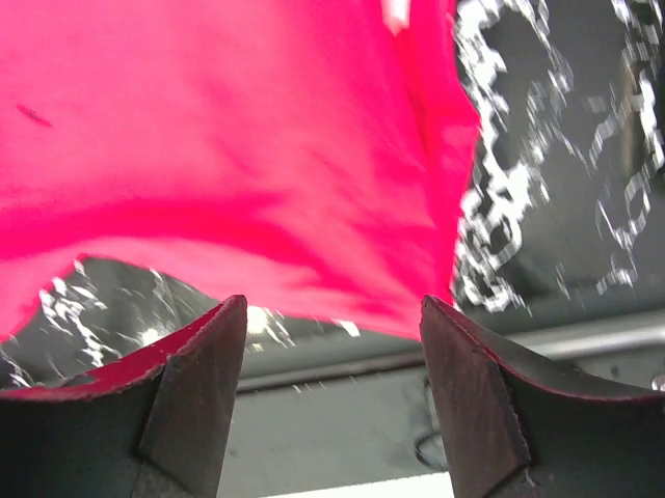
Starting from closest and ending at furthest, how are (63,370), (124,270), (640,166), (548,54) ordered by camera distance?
(548,54), (640,166), (124,270), (63,370)

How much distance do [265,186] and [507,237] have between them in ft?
0.589

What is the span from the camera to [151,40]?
0.259 metres

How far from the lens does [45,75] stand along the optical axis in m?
0.270

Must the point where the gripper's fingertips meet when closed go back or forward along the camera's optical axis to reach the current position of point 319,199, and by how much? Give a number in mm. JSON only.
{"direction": "forward", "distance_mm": 134}

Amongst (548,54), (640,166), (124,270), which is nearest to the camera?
(548,54)

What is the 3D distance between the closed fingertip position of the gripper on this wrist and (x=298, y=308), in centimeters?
14.7

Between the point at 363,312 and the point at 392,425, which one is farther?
the point at 392,425

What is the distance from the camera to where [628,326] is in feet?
1.055

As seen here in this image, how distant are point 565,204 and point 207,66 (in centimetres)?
26.4

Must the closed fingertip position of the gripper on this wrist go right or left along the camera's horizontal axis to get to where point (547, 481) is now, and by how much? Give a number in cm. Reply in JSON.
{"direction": "right", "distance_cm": 3.6}

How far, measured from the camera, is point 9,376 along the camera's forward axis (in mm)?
357

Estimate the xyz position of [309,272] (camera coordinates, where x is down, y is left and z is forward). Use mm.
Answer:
(13, 19, 284)

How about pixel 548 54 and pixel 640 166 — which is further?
pixel 640 166

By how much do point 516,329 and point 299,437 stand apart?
210 millimetres

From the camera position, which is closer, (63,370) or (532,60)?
(532,60)

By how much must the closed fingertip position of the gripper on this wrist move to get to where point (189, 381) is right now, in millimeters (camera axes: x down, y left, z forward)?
(10, 32, -57)

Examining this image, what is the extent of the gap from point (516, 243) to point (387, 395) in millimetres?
166

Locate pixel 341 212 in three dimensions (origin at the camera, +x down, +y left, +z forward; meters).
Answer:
(-0.029, -0.003, 0.283)

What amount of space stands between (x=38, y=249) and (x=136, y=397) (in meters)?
0.301

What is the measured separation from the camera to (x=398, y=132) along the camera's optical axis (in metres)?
0.268

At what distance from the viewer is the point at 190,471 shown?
9.2 cm

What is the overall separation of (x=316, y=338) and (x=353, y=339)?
3.1cm

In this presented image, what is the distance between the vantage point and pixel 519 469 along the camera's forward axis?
0.071 m

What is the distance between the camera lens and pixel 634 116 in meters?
0.267

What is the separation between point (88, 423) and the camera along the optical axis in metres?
0.055

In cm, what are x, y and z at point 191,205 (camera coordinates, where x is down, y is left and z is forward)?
(-3.4, 10.4, 29.2)
